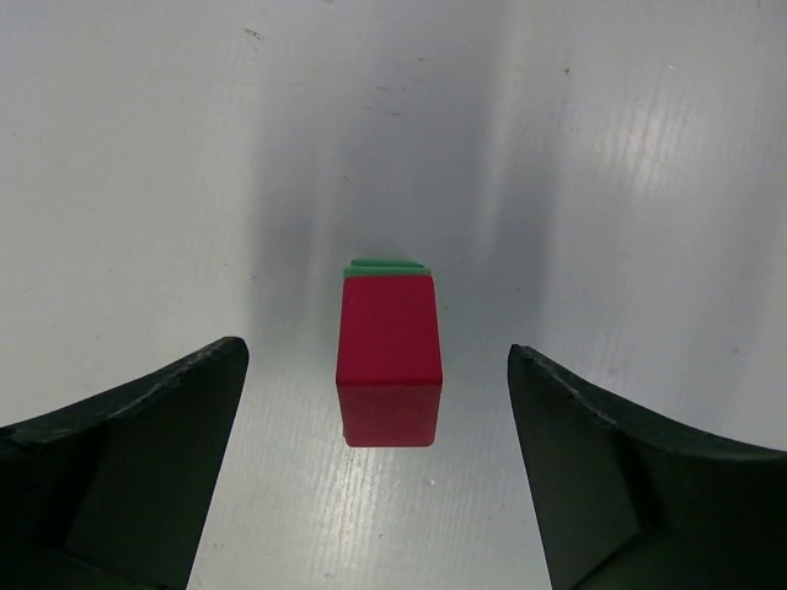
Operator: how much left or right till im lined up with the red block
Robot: Right: 5 mm.
